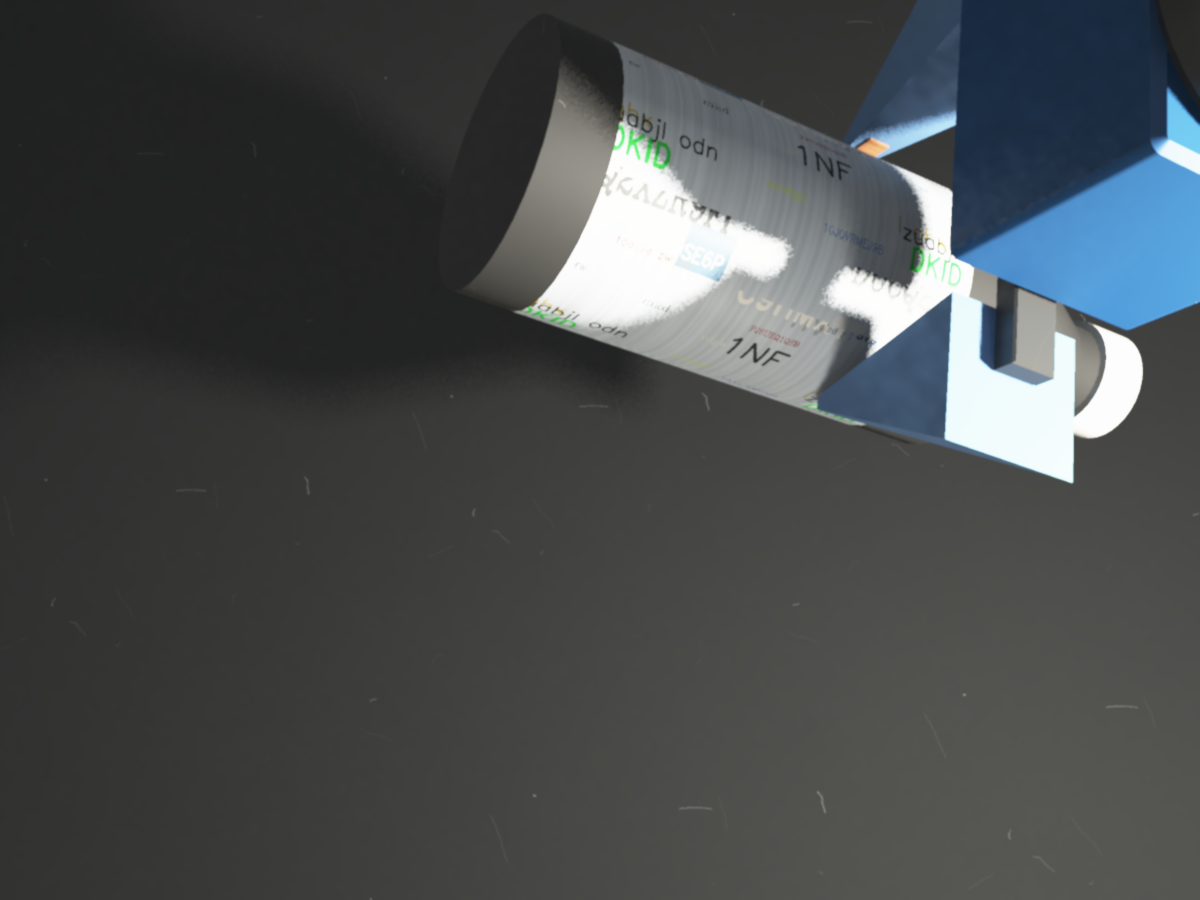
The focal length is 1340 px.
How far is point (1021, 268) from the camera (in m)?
0.256
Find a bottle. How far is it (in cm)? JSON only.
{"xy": [709, 229], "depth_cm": 28.9}
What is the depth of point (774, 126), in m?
0.304
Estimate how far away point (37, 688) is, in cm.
56.6
